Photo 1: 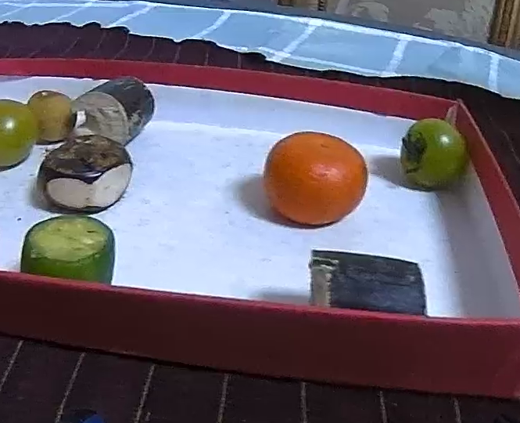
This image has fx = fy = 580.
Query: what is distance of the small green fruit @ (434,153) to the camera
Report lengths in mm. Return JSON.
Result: {"estimate_mm": 264}
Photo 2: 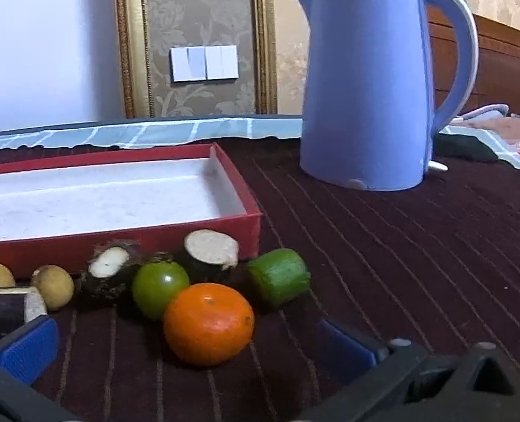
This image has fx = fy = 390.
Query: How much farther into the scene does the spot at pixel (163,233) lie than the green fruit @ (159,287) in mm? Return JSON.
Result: {"estimate_mm": 39}
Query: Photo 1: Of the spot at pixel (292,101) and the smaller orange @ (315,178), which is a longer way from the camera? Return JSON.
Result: {"estimate": "spot at pixel (292,101)"}
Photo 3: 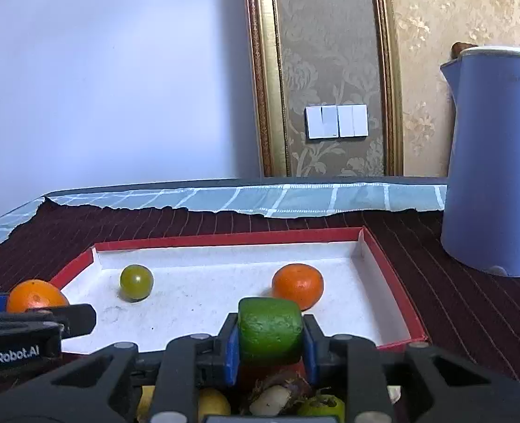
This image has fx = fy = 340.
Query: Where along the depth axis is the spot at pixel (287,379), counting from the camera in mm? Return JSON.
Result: {"estimate_mm": 166}
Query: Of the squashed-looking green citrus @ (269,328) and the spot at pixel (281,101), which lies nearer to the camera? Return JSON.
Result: {"estimate": "squashed-looking green citrus @ (269,328)"}
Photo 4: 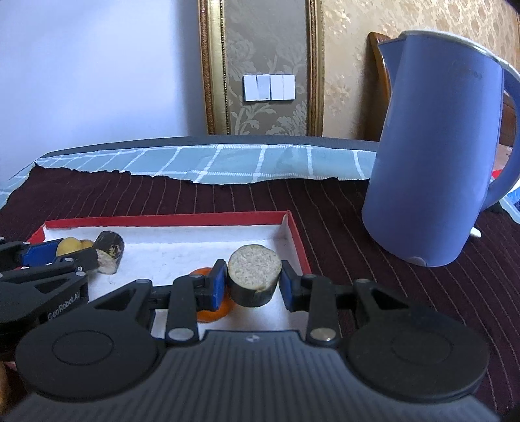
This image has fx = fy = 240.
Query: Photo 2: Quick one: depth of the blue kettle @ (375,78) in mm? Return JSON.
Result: {"estimate_mm": 360}
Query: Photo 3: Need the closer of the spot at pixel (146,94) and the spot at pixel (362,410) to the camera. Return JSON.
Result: {"estimate": "spot at pixel (362,410)"}
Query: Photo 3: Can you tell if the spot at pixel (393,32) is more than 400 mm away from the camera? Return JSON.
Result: {"estimate": true}
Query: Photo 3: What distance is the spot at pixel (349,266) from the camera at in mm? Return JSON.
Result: {"estimate_mm": 343}
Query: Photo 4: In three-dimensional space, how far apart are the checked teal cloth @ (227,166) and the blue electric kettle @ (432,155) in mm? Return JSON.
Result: {"estimate_mm": 320}
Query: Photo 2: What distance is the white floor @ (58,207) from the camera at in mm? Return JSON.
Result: {"estimate_mm": 335}
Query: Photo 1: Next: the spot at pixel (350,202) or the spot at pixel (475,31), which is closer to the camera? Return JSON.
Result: {"estimate": "spot at pixel (350,202)"}
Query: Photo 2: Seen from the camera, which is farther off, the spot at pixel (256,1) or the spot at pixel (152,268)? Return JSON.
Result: {"estimate": "spot at pixel (256,1)"}
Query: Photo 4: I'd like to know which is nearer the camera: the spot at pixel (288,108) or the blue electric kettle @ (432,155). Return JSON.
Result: {"estimate": "blue electric kettle @ (432,155)"}
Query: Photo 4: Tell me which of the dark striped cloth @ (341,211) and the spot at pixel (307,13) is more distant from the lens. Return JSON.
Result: {"estimate": "spot at pixel (307,13)"}
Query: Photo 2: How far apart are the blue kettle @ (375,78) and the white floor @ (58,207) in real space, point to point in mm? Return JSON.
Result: {"estimate_mm": 329}
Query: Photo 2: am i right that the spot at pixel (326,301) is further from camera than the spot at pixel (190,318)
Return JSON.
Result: {"estimate": true}
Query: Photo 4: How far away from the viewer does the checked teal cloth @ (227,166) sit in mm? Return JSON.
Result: {"estimate_mm": 414}
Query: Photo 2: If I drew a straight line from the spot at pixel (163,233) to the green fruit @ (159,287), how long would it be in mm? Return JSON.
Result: {"estimate_mm": 48}
